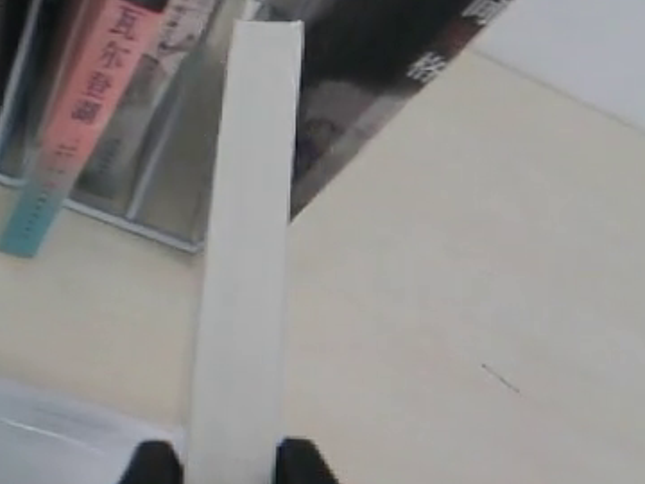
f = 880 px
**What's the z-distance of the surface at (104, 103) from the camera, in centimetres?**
28.2 cm

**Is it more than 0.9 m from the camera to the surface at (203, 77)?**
no

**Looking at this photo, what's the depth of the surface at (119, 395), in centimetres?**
34.3 cm

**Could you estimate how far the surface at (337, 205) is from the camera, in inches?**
17.9 in

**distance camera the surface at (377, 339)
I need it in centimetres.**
41.8 cm

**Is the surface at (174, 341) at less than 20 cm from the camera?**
no

